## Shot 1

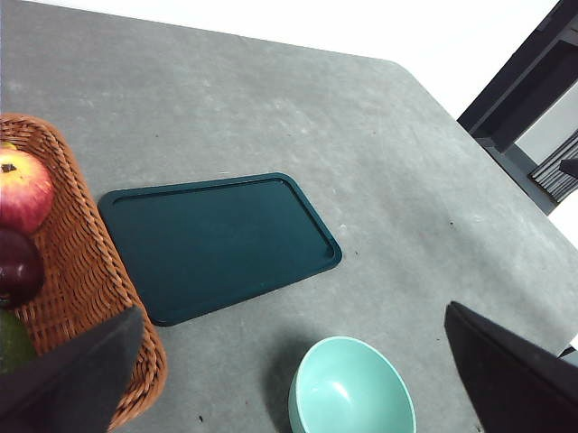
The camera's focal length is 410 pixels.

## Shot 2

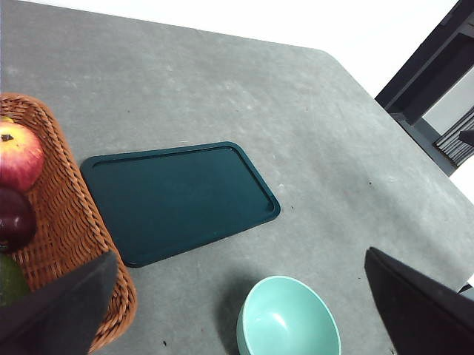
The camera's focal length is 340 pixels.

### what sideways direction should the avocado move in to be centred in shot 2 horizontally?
right

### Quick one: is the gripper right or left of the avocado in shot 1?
right

